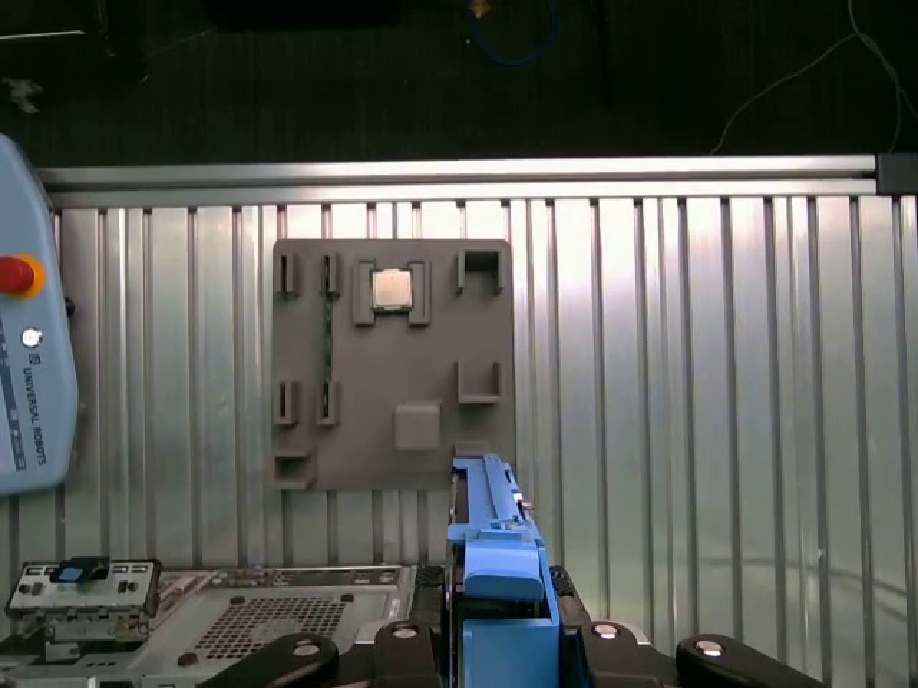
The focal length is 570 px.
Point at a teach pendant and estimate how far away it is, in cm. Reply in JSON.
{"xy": [22, 359], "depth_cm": 45.3}
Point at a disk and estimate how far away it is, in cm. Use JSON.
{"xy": [492, 536], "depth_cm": 13.8}
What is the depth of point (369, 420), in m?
0.488
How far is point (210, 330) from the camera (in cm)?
49.5
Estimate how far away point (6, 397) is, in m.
0.455
